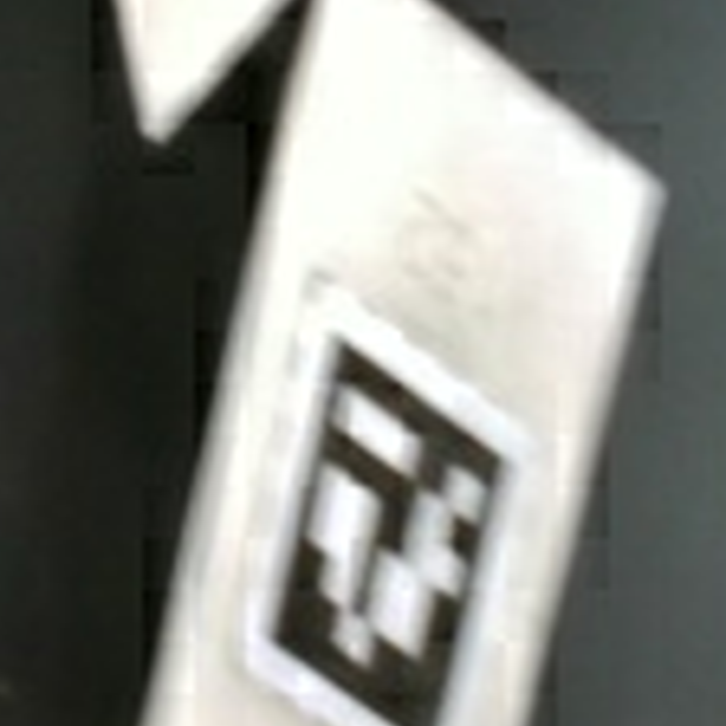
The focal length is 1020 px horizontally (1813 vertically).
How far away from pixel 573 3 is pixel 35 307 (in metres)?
0.07

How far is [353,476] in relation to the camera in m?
0.11

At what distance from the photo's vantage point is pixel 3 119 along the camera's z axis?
0.432 ft

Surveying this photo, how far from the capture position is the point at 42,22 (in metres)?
0.13

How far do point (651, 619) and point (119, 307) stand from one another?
0.08 m

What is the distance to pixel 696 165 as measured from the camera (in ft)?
0.46

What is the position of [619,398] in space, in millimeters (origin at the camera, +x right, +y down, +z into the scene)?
(35, 3, 144)

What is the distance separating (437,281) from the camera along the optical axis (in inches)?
4.18

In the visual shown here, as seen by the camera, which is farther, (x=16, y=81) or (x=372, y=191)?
(x=16, y=81)

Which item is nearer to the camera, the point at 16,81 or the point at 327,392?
the point at 327,392

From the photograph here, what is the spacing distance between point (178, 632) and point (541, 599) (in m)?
0.04

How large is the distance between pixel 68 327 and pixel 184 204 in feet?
0.06

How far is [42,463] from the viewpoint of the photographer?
5.37 inches

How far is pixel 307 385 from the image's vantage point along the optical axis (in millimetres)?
106

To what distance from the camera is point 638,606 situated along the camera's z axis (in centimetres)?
14.7

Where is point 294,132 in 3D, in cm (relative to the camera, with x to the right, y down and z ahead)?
(-0.7, -1.3, 10.4)

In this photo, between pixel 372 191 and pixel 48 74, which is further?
pixel 48 74

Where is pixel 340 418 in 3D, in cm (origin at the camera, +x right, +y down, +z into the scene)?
(-0.2, 0.3, 10.7)

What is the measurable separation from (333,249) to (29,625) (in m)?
0.06

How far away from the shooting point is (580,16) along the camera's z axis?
13.8 centimetres

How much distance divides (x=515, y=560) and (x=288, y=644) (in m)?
0.03
